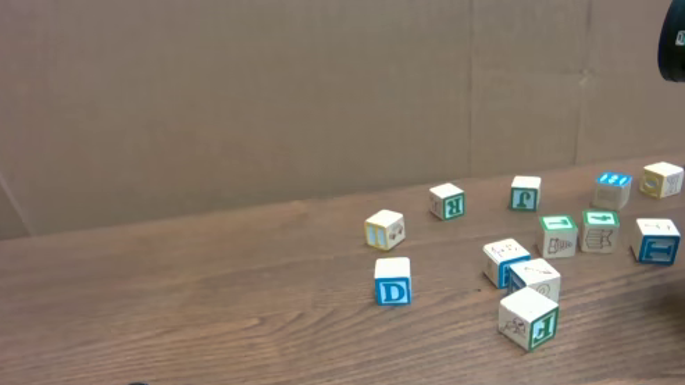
Q1. Suppose the blue-faced cube near <392, 268> is dragged straight away from the animal-picture cube near <506, 252>. Which way does it move in the camera's view, right or left?
A1. left

Q2. If the blue-faced cube near <392, 268> is dragged toward the animal-picture cube near <506, 252>, which side of the blue-faced cube near <392, 268> leads, left or right?
A2. right

Q3. Which way should a virtual pan shift the view, right or left, so that the letter cube near <527, 310> drifts toward the edge?
A3. left

